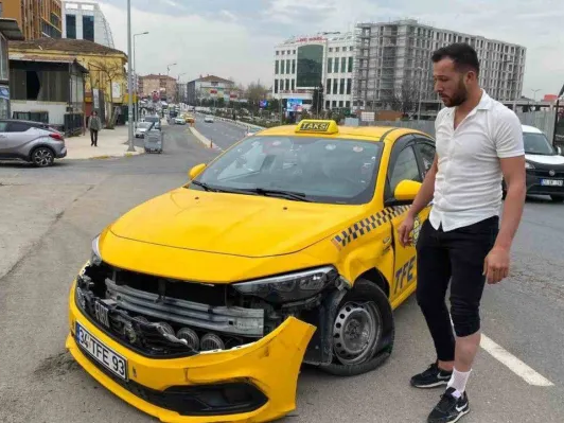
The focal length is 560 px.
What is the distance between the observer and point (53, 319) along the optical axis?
467 cm

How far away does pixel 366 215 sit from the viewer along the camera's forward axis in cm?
380

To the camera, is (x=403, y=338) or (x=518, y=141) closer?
(x=518, y=141)

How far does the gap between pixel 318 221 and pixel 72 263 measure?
4.02 m

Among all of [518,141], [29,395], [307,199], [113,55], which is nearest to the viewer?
[518,141]

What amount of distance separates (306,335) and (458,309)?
836 millimetres

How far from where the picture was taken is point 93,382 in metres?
3.51

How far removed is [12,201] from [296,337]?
9537mm

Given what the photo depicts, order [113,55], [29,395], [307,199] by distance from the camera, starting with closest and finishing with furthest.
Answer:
[29,395] → [307,199] → [113,55]

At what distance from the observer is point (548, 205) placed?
1292 cm

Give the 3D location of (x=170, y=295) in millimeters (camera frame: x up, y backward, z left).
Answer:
(-454, -3052, 606)

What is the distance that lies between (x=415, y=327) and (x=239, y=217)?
1.94 m

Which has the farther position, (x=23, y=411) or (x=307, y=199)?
(x=307, y=199)

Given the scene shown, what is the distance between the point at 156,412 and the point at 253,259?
0.96 meters

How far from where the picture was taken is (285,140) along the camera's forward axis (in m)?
4.83

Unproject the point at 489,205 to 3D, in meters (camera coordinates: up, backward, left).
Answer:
(0.03, -3.00, -1.11)

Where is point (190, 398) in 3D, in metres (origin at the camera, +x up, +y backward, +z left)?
(-0.96, -2.89, 0.47)

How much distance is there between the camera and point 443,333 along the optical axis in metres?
3.44

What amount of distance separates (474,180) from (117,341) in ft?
7.01

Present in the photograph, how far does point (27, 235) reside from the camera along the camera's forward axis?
795cm

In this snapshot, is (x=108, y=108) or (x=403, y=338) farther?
(x=108, y=108)

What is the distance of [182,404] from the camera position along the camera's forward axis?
292cm

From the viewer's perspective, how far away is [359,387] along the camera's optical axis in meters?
3.51
